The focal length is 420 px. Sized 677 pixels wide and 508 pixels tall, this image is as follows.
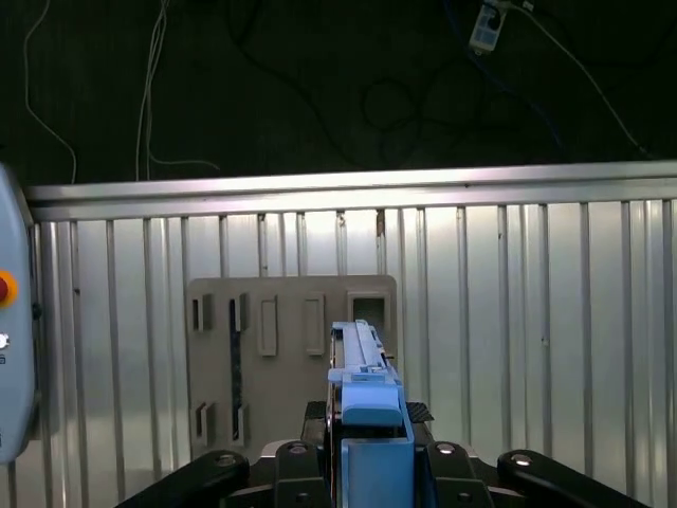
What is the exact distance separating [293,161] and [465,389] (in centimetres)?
98.1

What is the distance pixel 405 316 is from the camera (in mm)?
420

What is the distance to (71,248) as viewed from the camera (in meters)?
0.435

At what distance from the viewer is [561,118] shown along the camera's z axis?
1219 mm

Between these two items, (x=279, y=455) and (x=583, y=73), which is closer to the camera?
(x=279, y=455)

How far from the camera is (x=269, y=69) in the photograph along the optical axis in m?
1.260

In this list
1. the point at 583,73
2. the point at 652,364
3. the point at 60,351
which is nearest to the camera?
the point at 652,364

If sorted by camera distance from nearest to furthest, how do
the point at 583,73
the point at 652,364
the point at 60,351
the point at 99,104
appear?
the point at 652,364 → the point at 60,351 → the point at 583,73 → the point at 99,104

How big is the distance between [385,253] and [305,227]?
8.5 centimetres

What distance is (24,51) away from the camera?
1.313 metres

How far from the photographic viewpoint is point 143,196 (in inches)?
16.92

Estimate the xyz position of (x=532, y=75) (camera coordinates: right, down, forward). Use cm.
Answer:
(57.5, -54.2, 121.9)

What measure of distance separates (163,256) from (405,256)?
24.7 cm

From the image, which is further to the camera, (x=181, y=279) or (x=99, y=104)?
(x=99, y=104)

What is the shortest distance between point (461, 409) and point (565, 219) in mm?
214

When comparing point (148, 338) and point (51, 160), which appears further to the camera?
point (51, 160)

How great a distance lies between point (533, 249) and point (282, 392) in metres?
0.286

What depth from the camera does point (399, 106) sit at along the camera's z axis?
123.8 cm

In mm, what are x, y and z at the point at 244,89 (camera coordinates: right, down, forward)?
(-278, -518, 1266)

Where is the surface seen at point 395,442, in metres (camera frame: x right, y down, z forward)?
(0.017, 0.052, 0.119)

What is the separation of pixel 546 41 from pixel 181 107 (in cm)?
110.7

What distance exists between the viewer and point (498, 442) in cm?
41.5

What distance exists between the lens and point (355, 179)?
0.419 metres
